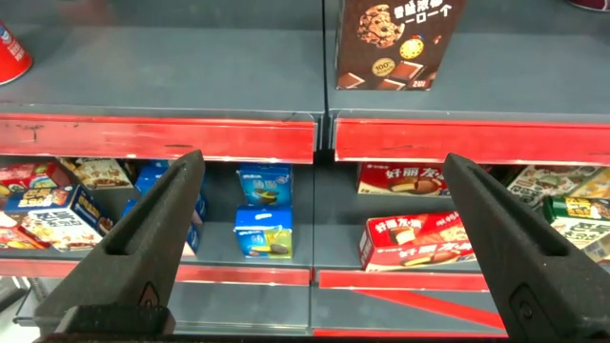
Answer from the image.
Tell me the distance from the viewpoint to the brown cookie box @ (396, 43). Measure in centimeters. 26.1 cm
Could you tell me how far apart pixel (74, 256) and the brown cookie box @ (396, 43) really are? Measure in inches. 26.7 in
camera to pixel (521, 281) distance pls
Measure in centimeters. 7.9 cm
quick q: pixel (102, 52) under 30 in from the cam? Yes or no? yes
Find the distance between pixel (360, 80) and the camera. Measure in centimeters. 29.1 cm
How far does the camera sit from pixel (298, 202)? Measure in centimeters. 67.8 cm
